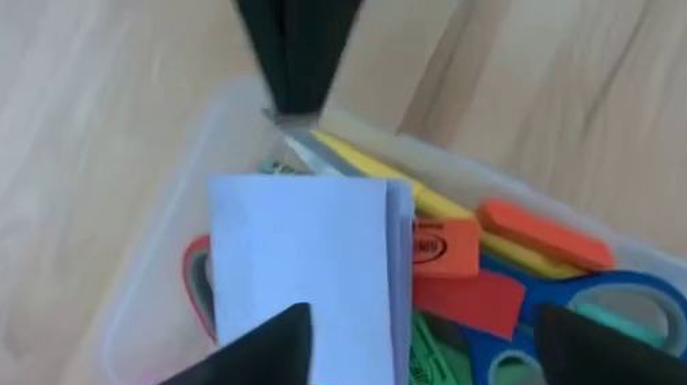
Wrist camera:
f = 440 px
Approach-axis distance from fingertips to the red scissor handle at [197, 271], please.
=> 3.0 in
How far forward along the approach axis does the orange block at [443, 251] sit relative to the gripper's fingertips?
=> 1.8 in
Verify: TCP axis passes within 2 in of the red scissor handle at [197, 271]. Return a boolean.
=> false
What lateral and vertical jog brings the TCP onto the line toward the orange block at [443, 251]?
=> 0.4 in right, 0.1 in up
